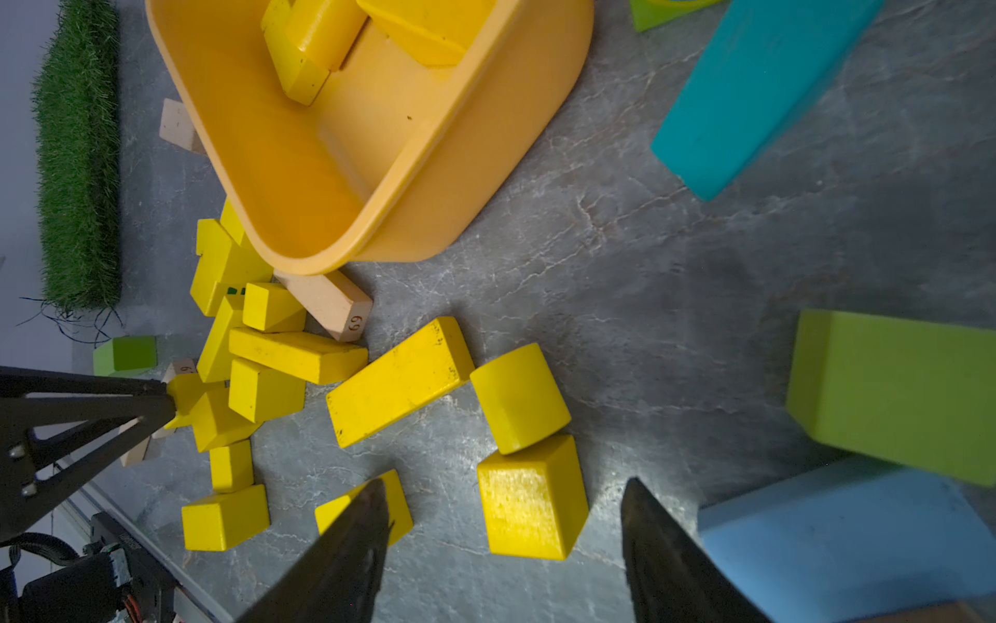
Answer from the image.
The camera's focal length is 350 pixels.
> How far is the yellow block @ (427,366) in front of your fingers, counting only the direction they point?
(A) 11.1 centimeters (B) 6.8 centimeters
B
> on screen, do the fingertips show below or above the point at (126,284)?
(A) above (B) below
B
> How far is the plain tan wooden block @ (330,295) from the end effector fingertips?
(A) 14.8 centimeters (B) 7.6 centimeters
A
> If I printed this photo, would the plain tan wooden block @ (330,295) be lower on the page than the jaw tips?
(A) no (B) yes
A
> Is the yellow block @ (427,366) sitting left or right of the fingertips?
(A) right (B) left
B
